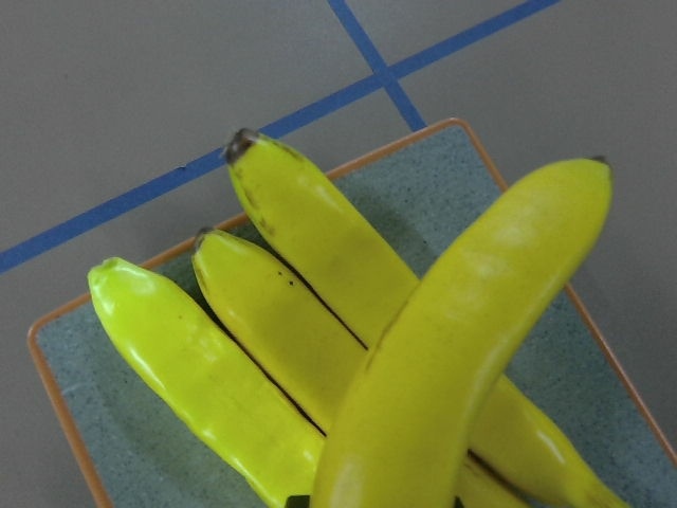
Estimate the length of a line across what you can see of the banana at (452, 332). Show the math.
Actual size ≈ 2.9 cm
Edge pixels: (404, 306), (506, 362)
Size in pixels = sqrt((506 - 404)^2 + (362 - 306)^2) = 116 px
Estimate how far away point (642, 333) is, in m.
0.291
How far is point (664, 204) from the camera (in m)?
0.312
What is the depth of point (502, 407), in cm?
18.4
